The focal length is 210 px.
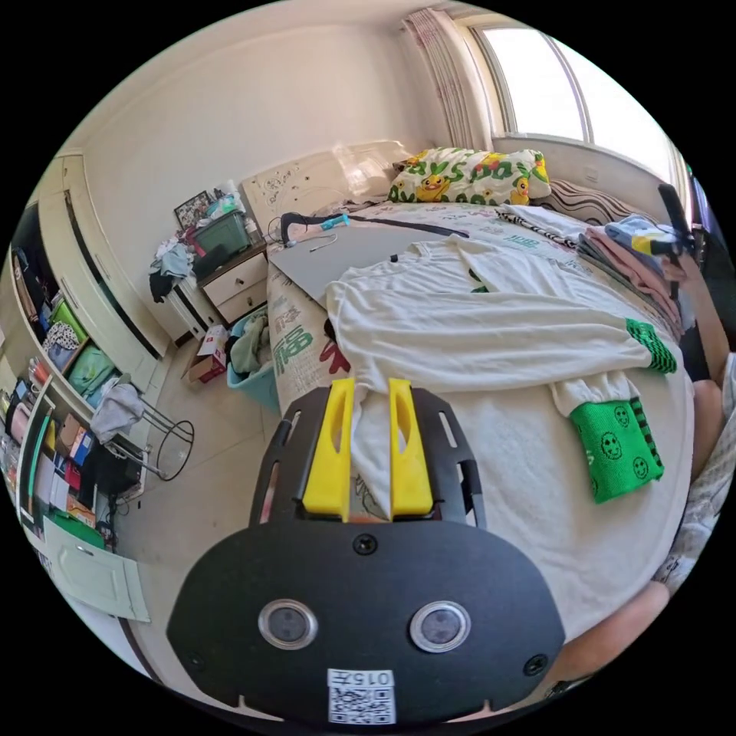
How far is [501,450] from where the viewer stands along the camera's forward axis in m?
0.184

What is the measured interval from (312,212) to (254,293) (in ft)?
3.313

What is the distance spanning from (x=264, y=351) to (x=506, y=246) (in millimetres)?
984

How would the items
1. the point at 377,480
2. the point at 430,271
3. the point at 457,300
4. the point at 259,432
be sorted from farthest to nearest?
the point at 259,432
the point at 430,271
the point at 457,300
the point at 377,480

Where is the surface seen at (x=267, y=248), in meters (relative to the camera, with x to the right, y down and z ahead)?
(-0.805, -0.983, 1.389)

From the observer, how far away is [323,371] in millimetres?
341

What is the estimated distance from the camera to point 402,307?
377 mm

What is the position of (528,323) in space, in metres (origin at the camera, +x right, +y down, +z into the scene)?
(0.234, -0.077, 0.263)

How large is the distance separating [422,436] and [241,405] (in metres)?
1.314

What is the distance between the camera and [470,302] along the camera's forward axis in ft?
1.114

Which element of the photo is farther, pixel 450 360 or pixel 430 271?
pixel 430 271

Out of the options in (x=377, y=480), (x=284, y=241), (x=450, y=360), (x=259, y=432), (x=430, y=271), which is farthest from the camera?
(x=284, y=241)

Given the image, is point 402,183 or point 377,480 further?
point 402,183

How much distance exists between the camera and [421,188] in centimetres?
120.9

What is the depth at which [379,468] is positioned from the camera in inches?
8.40

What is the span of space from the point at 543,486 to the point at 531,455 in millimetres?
34

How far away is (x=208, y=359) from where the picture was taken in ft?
4.127

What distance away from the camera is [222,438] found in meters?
1.002

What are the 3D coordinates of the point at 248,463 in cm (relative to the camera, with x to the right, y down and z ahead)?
(-58.1, 41.7, 87.0)

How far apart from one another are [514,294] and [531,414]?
0.742ft

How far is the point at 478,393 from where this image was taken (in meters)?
0.232

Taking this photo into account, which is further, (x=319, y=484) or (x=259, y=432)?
(x=259, y=432)

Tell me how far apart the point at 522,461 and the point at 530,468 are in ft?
0.039
